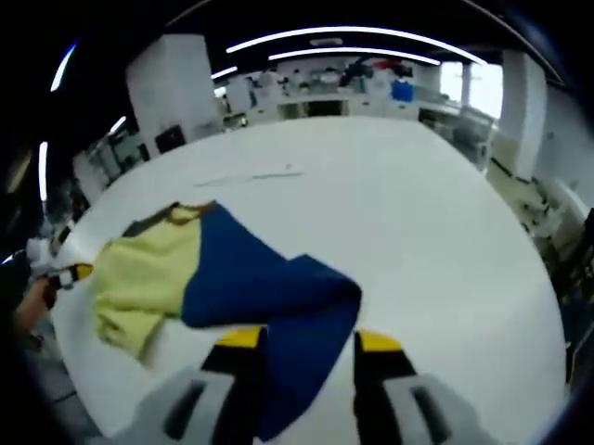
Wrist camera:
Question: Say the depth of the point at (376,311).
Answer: 16.1 cm

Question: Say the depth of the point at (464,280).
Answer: 16.0 cm

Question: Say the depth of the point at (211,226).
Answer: 27.6 cm

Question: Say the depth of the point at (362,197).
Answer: 28.5 cm

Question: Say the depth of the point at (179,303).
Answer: 18.2 cm

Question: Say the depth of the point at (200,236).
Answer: 26.4 cm

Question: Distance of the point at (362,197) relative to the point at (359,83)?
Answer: 593.1 cm

